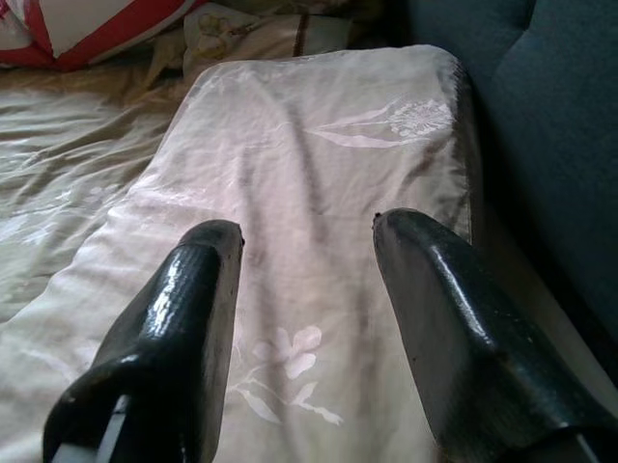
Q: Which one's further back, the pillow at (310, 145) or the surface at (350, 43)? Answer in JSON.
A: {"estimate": "surface at (350, 43)"}
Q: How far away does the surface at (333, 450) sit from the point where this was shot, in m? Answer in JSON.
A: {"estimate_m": 0.194}
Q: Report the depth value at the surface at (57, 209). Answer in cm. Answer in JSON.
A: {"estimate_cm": 54.9}
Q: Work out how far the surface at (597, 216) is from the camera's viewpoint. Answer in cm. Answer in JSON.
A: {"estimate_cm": 31.3}
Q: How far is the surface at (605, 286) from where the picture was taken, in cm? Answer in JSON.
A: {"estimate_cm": 31.9}
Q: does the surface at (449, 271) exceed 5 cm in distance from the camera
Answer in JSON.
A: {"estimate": true}
